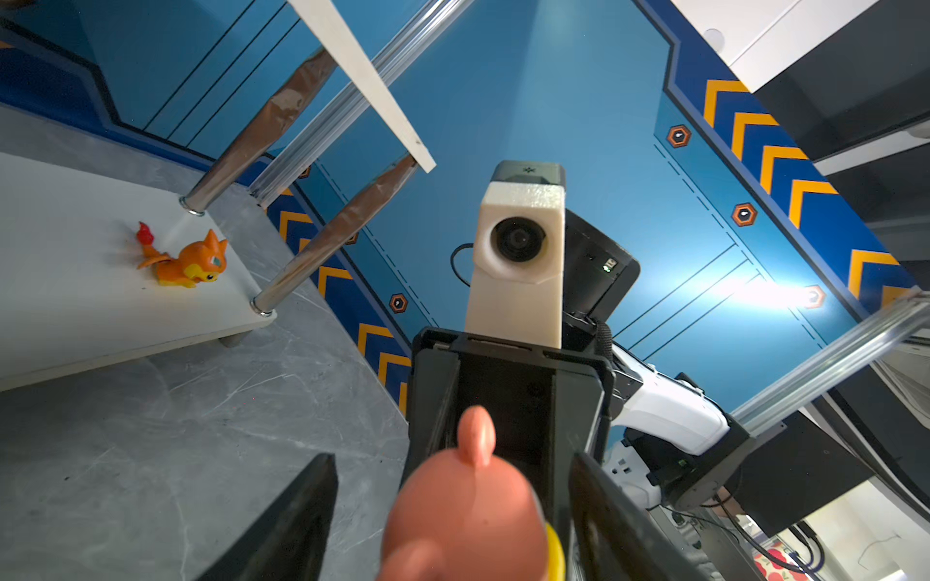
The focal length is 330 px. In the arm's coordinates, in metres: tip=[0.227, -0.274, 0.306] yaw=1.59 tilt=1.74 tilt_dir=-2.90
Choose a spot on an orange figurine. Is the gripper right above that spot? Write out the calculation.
Orange figurine: pixel (189, 259)
Where the gripper would land: below the picture
Gap right in the picture: about -0.185 m
Gap up in the picture: about 0.236 m
Picture right, in the arm's axes = (cos(yaw), sin(yaw)) = (cos(1.59), sin(1.59)) = (-0.019, 1.000)
Picture up, in the arm's axes = (-sin(yaw), cos(yaw)) = (-1.000, -0.019)
Move = gap right * picture right + gap up * picture up = -0.185 * (-0.019, 1.000) + 0.236 * (-1.000, -0.019) = (-0.232, -0.189) m
Target = tip + move = (0.227, -0.274) + (-0.232, -0.189) = (-0.005, -0.463) m
Length of the move = sqrt((-0.232)^2 + (-0.189)^2) = 0.299 m
Lined up (within 0.02 m)? 0.299 >= 0.02, so no
